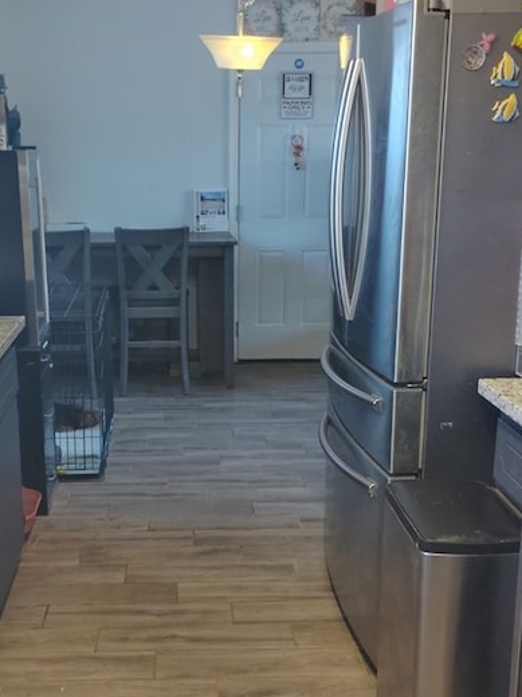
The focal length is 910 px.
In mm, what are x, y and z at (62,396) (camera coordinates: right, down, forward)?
(-1006, 244, 4562)

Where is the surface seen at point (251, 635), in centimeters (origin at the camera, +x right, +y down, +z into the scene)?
(-3, 86, 270)

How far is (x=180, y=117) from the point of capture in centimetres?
595

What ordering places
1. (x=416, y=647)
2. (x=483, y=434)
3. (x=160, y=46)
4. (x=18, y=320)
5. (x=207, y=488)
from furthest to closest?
(x=160, y=46)
(x=207, y=488)
(x=18, y=320)
(x=483, y=434)
(x=416, y=647)

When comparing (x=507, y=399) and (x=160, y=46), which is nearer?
(x=507, y=399)

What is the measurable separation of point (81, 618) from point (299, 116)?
4.05m

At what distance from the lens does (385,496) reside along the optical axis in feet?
7.39

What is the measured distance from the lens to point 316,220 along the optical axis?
20.0 ft

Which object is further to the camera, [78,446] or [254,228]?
[254,228]

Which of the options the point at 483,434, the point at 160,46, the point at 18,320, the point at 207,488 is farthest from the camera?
the point at 160,46

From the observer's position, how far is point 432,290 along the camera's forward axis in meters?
2.23

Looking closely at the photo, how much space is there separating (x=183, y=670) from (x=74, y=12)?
14.9 ft

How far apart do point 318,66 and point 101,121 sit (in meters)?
1.42

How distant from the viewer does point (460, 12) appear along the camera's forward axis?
213cm

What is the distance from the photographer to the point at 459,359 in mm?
2257

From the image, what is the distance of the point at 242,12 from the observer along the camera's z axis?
15.6 ft

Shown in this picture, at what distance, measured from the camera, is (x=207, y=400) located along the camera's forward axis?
5.24 metres

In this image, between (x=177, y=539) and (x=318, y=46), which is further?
(x=318, y=46)

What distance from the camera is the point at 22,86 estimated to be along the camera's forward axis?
19.1 feet

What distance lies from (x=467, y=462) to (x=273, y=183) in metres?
3.99

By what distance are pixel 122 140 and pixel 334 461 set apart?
381cm

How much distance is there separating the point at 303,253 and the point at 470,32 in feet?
13.2

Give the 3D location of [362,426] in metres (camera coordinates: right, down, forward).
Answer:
(0.28, 0.22, 2.52)
